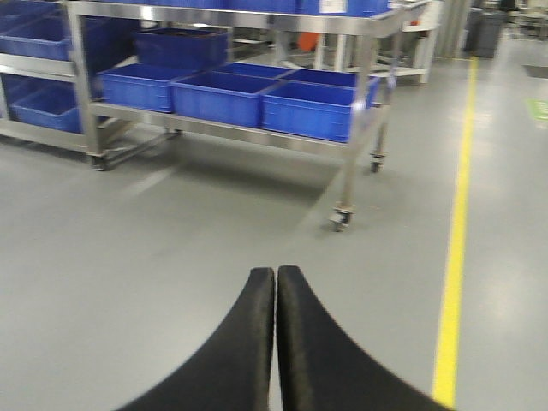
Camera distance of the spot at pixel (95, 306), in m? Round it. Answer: 1.47
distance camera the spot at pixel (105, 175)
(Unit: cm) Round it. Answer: 241
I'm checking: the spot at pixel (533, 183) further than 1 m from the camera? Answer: yes
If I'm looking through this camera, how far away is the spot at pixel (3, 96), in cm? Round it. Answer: 262
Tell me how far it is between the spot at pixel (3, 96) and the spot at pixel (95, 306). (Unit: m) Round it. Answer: 1.84
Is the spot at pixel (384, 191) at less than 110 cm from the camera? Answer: no
